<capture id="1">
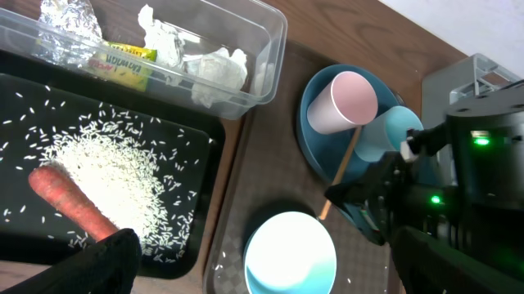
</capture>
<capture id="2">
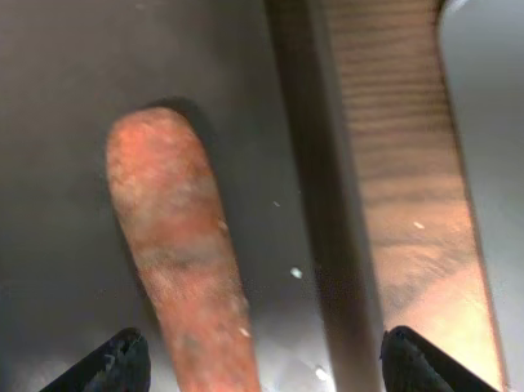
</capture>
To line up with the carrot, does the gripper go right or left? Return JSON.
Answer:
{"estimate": "left"}
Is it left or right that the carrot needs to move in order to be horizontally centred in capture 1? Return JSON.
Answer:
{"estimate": "right"}
